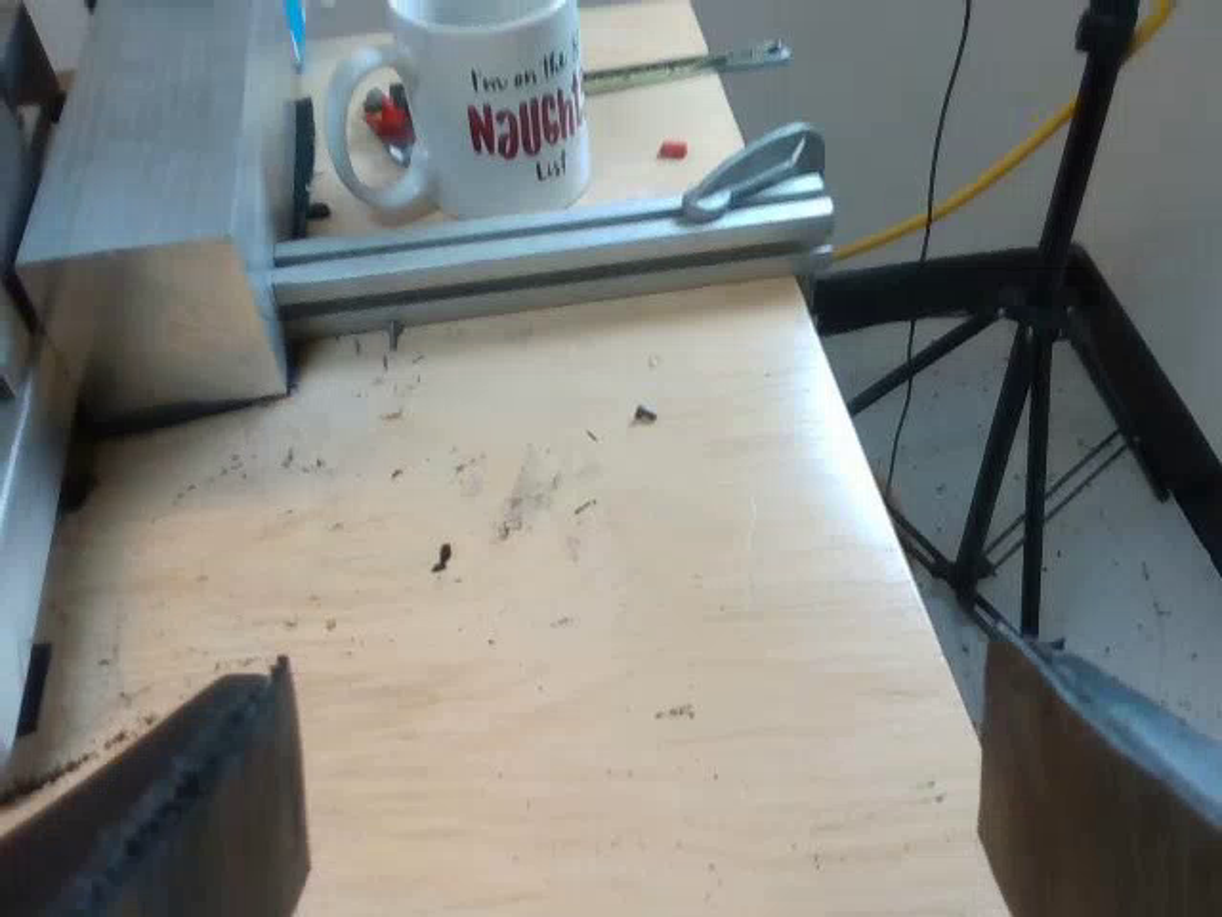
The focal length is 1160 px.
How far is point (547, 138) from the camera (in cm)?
52.6
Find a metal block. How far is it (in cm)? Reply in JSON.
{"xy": [159, 218], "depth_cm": 42.8}
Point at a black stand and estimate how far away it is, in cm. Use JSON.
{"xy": [1024, 300], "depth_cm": 104.0}
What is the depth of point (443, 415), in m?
0.469
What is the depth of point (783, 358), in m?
0.484
